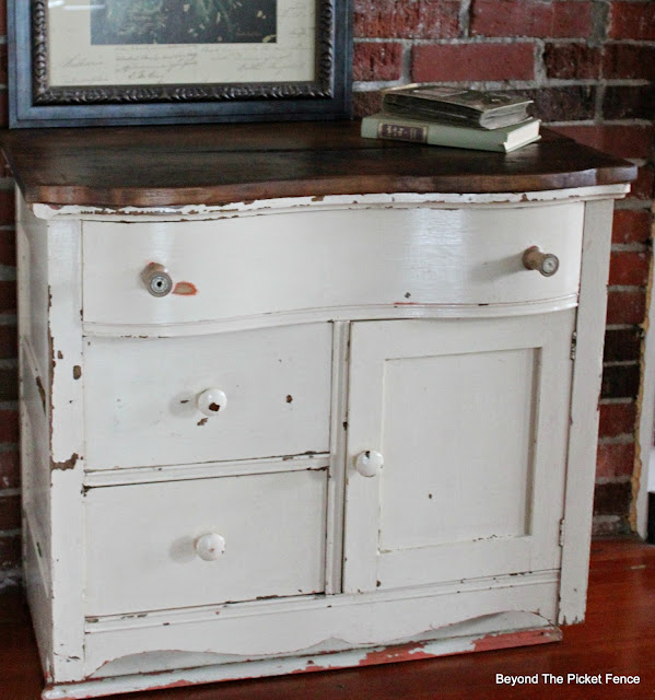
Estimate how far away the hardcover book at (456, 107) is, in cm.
265.0
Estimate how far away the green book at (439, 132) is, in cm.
263.8
